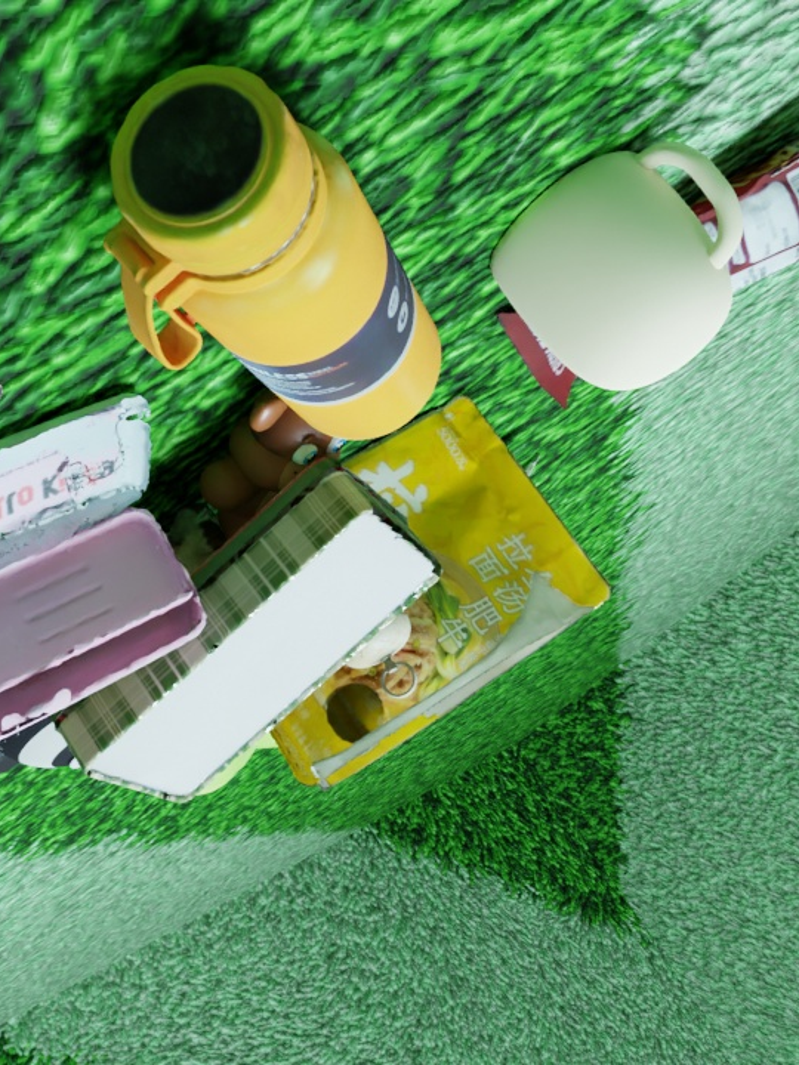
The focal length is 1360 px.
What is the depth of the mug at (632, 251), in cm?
69.1
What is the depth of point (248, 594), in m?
0.695
